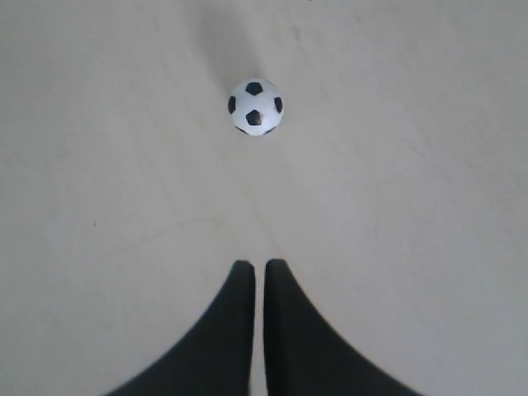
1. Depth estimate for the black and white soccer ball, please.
231 mm.
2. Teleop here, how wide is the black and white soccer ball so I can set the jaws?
31 mm.
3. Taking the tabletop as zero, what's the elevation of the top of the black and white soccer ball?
45 mm.
